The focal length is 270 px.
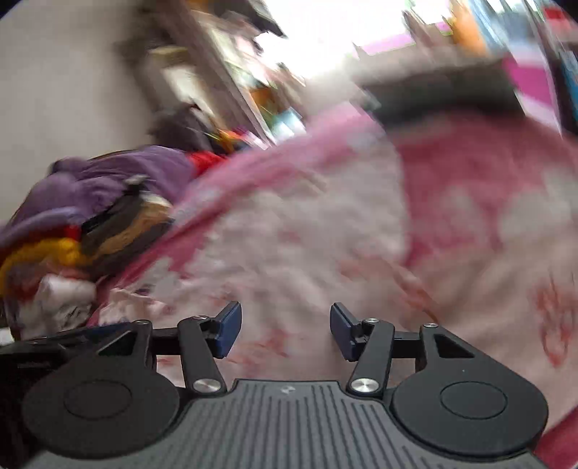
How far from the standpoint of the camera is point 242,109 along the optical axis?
214.7 centimetres

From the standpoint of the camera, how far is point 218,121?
85.76 inches

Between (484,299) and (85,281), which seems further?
(85,281)

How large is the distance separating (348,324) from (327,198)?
0.653 ft

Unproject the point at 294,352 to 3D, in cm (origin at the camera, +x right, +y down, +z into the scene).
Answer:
(0.5, 6.6, 15.7)

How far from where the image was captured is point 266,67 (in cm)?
283.7

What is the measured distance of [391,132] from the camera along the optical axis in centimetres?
37.1

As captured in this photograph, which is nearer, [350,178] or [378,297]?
[378,297]

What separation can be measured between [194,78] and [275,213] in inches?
90.96

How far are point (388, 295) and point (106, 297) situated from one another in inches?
21.01

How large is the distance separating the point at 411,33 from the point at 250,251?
3341 mm

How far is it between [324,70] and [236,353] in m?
3.443

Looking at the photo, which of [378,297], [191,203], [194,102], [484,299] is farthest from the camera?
[194,102]

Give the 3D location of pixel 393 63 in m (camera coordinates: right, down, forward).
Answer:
(0.197, -0.333, 0.383)

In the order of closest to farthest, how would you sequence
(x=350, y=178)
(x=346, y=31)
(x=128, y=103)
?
(x=350, y=178)
(x=128, y=103)
(x=346, y=31)

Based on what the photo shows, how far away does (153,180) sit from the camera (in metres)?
0.896

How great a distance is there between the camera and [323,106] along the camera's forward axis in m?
3.077

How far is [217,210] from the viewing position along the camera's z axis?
46.2cm

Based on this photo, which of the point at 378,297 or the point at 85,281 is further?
the point at 85,281

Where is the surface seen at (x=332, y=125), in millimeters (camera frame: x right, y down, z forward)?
(117, -302, 627)

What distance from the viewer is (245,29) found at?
2.078 m

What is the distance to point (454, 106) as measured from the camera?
35.3 centimetres

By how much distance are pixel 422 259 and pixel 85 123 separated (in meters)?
2.263
